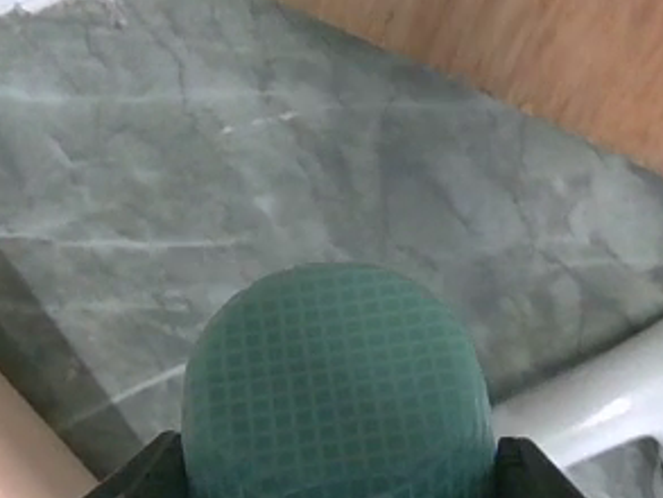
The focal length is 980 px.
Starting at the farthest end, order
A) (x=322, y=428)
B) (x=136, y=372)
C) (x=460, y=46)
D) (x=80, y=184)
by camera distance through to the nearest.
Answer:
(x=136, y=372)
(x=80, y=184)
(x=460, y=46)
(x=322, y=428)

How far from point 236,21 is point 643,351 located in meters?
0.105

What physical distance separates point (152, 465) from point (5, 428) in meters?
0.068

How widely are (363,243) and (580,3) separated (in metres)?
0.062

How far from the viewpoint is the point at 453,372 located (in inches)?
5.06

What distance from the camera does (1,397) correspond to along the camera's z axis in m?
0.183

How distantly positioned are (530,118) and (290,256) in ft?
0.174

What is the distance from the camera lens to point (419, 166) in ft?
0.611

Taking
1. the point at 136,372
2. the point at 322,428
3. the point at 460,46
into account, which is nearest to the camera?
the point at 322,428

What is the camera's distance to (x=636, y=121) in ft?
0.558

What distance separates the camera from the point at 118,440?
0.216 m

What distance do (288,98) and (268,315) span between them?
0.056 meters

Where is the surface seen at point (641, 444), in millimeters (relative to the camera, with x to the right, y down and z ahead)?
(76, 48, 234)

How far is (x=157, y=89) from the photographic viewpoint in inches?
6.82

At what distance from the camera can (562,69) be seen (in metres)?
0.164

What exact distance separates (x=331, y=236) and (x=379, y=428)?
7.6cm

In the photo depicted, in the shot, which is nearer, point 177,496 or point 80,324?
point 177,496

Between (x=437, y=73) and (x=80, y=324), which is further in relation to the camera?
(x=80, y=324)

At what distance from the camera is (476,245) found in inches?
7.76

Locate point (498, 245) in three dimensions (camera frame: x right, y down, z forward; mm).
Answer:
(34, 0, 198)

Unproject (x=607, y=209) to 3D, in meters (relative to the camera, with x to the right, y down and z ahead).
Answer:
(0.055, -0.008, 0.196)

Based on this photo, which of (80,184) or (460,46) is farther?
(80,184)

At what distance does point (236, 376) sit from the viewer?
0.420 ft
